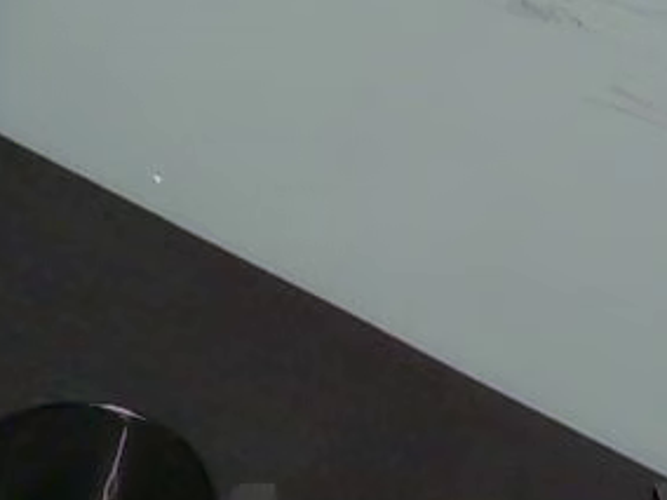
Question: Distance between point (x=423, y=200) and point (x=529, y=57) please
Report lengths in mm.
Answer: 82 mm

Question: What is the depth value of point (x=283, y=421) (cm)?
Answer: 36.8 cm

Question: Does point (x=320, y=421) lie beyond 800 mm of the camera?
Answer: nope

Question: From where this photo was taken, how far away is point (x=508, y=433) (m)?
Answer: 0.404 m

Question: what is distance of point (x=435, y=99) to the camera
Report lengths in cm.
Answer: 40.4 cm

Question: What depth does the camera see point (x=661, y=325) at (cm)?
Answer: 39.8 cm

